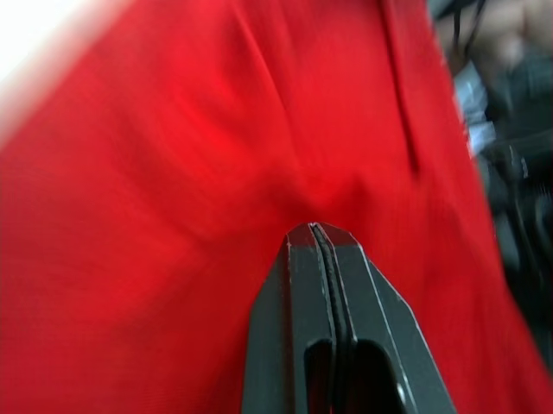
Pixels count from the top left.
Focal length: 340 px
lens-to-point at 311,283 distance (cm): 6.5
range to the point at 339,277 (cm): 6.7
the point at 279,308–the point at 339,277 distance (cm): 1.3
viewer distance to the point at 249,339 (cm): 5.8
